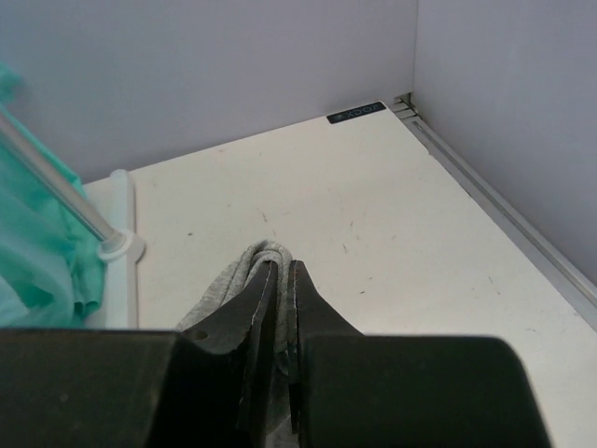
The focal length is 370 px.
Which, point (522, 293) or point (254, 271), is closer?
point (254, 271)

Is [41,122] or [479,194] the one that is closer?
[479,194]

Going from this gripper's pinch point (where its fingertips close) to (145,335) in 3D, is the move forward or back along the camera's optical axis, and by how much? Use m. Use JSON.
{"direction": "back", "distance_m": 0.115}

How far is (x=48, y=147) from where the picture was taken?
61.7 centimetres

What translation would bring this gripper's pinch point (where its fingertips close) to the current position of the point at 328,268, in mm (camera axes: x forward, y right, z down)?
(301, 43, 31)

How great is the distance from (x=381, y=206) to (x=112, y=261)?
37.3 cm

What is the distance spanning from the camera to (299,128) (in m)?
0.679

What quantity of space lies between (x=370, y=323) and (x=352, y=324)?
0.322 m

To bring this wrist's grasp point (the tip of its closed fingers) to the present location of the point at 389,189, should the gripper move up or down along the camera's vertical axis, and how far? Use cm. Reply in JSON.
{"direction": "up", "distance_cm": 7.5}

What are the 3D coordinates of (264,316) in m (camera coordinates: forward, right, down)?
(0.096, -0.009, 0.023)

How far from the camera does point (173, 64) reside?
1.893ft

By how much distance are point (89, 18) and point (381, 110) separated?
1.590ft

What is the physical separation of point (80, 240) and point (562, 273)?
2.074ft

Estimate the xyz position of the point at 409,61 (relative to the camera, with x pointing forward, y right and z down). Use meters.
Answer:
(0.668, 0.203, -0.310)

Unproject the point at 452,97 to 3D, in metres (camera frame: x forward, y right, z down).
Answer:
(0.585, 0.248, -0.213)

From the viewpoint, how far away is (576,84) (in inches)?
14.67

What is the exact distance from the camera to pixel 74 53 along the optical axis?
0.533m

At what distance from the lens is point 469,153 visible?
576 millimetres

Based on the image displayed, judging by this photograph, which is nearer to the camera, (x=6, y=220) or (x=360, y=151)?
(x=6, y=220)

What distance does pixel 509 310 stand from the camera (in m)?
0.374

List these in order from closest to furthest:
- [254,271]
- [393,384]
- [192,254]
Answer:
[393,384] < [254,271] < [192,254]

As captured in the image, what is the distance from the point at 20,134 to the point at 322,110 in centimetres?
48.1

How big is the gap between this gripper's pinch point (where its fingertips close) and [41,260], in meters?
0.324

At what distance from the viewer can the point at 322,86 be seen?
662 millimetres

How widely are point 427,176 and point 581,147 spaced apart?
0.186 metres

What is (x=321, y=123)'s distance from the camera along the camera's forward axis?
680 millimetres

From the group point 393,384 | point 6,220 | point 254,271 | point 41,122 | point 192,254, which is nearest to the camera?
point 393,384
